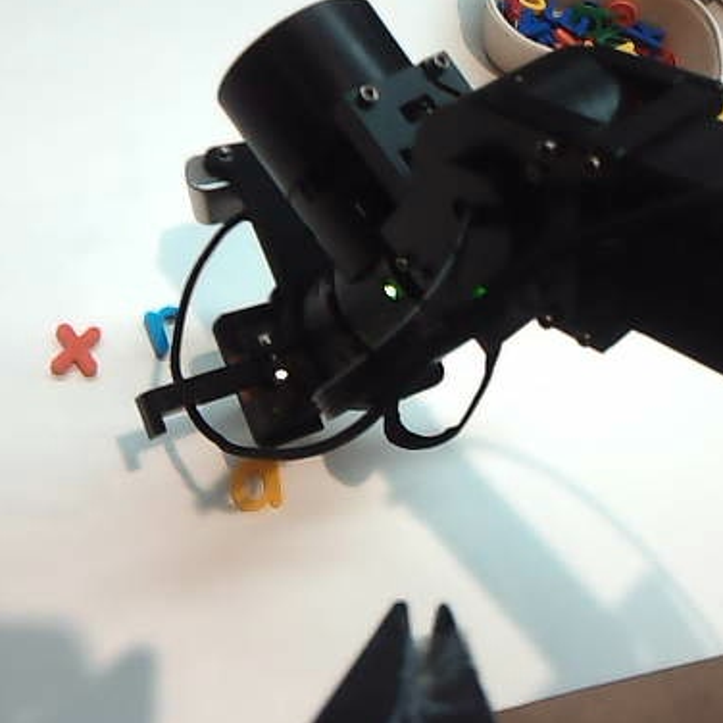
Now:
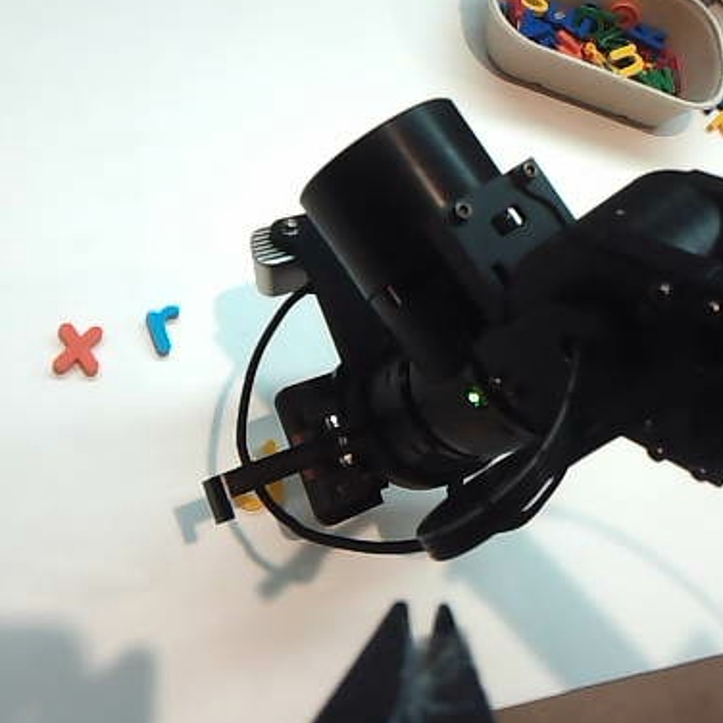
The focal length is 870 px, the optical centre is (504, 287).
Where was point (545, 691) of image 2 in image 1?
[544, 690]
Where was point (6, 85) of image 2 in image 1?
[3, 84]
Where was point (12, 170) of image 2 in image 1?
[9, 169]
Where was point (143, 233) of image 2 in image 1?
[140, 232]
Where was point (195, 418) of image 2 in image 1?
hidden
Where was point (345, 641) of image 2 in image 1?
[344, 640]
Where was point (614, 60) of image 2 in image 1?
hidden
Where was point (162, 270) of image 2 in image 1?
[160, 269]
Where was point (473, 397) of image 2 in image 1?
moved
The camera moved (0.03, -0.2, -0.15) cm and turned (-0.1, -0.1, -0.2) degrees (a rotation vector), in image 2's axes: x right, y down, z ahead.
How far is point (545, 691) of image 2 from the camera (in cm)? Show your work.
Match in image 1: (544, 690)
Lens distortion: small
Corrected for the turn = (544, 690) rotated by (0.1, 0.1, 0.2) degrees = (544, 688)
Parallax in y = 688 - 691 = -3 px, too small to triangulate
Depth by eye ≈ 43.6 cm
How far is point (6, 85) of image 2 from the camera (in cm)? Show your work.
Match in image 1: (3, 84)
Lens distortion: small
Corrected for the turn = (3, 84) rotated by (0.1, 0.1, 0.2) degrees = (6, 81)
Parallax in y = 81 - 85 = -4 px, too small to triangulate
Depth by eye ≈ 46.4 cm
